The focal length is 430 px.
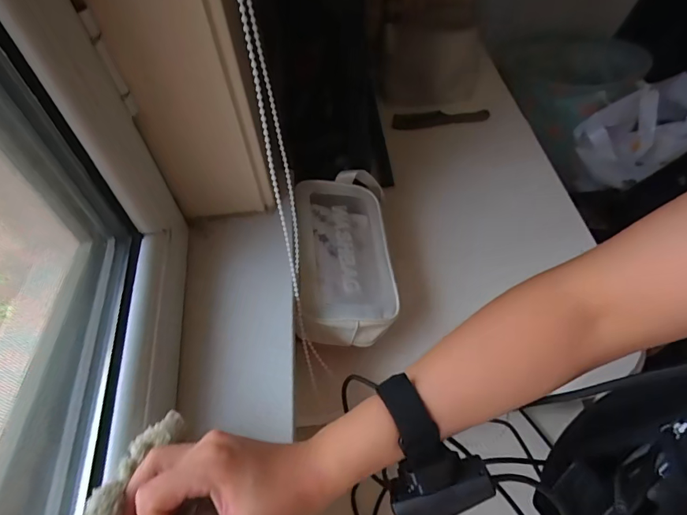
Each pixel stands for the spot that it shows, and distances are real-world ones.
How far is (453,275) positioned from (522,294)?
439mm

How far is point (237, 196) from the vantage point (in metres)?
0.510

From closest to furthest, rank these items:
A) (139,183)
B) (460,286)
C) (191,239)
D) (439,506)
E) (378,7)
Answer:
(439,506) → (139,183) → (191,239) → (460,286) → (378,7)

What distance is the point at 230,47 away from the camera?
14.79 inches

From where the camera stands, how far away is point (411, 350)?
0.603 m

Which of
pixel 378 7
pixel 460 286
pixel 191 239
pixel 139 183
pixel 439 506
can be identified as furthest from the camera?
pixel 378 7

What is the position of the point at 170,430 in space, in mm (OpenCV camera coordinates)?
(-122, 122, 302)

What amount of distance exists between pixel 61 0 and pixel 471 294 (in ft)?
2.140

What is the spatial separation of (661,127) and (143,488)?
0.985 meters

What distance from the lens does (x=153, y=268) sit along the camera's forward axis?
417 mm

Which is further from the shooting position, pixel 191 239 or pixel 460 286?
pixel 460 286

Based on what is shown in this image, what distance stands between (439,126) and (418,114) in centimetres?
6.0

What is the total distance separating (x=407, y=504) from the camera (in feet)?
0.943

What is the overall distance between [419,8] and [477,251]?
1.861ft

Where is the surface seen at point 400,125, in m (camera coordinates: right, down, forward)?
(0.118, -0.270, 0.877)

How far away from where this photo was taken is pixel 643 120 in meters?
0.804

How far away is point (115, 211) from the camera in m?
0.393

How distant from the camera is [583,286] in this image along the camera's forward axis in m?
0.279

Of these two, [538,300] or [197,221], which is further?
[197,221]

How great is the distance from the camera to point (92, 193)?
374 millimetres

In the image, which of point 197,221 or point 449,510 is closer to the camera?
point 449,510

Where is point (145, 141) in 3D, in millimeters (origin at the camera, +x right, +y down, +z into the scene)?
(-200, -117, 430)

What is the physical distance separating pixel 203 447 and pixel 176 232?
0.263 m
